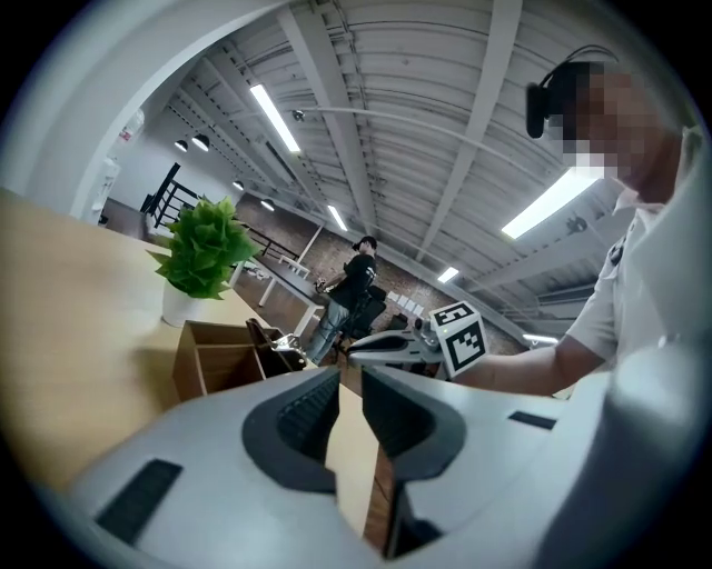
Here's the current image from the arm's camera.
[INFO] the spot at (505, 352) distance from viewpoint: 384 cm.
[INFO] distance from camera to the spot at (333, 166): 300 cm.
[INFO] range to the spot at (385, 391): 8 cm.
